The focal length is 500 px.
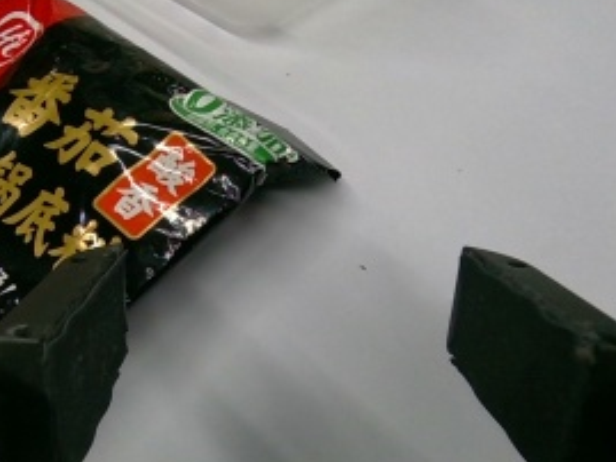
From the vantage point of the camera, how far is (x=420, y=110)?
0.206 m

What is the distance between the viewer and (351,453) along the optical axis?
127mm

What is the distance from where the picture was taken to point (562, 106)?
21.5 cm

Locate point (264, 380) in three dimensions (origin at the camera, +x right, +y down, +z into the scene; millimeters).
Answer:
(-12, 41, 135)

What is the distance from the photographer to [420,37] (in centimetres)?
23.6

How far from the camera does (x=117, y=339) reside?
8.5 centimetres

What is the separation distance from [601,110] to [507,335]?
0.542 ft

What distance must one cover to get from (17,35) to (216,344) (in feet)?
0.434

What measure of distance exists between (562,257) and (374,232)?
5.9 centimetres

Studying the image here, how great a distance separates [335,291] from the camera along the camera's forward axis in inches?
6.05

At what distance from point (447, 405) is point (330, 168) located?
80 mm

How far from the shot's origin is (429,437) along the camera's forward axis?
0.131 m

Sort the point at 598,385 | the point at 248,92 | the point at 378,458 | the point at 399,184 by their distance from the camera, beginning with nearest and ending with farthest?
the point at 598,385, the point at 378,458, the point at 399,184, the point at 248,92

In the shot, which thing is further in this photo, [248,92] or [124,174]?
[248,92]

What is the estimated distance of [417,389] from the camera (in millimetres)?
138

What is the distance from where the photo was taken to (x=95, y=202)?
0.128m

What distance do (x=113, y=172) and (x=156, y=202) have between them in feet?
0.051

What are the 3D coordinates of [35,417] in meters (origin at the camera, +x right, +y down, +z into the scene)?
(-0.036, 0.025, 0.061)

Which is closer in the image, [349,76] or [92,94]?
[92,94]

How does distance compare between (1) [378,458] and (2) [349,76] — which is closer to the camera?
(1) [378,458]

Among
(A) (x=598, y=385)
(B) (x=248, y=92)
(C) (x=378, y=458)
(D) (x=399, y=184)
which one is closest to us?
(A) (x=598, y=385)

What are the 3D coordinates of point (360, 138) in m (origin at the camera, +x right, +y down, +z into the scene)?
(0.019, -0.035, 0.194)
